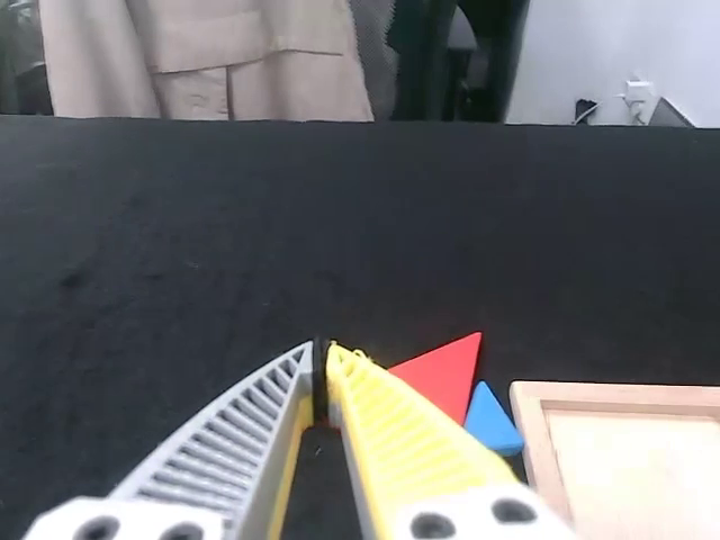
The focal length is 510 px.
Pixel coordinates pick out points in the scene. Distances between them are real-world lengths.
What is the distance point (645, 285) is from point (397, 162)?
17.7 cm

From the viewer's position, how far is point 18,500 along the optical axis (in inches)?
7.81

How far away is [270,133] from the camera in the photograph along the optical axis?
0.404 metres

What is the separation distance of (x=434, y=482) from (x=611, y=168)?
34.1 centimetres

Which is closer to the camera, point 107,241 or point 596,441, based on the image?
point 596,441

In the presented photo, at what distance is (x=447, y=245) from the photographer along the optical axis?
304mm

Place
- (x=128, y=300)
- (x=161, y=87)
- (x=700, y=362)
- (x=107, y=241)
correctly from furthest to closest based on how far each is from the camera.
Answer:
(x=161, y=87) > (x=107, y=241) > (x=128, y=300) > (x=700, y=362)

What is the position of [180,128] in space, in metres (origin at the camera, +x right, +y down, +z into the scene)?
(-0.134, -0.108, 0.411)

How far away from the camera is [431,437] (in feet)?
0.304

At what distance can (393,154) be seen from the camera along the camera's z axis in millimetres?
379

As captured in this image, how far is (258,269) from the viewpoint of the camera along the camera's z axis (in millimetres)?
292

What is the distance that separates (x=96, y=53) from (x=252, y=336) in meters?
0.410

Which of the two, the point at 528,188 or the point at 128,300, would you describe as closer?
the point at 128,300

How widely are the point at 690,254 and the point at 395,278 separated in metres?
0.171

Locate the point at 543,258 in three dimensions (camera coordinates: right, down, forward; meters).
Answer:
(0.113, -0.003, 0.295)

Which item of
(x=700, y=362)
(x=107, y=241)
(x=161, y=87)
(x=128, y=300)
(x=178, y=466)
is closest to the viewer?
(x=178, y=466)

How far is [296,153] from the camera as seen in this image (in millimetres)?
381

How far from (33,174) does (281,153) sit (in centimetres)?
17.6

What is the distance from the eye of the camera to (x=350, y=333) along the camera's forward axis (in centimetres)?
25.7

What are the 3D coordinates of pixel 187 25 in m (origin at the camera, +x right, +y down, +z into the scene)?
(-0.166, -0.247, 0.533)

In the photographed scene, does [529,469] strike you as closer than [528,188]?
Yes

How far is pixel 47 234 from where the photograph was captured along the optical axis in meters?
0.316

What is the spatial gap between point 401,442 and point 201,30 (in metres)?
0.548
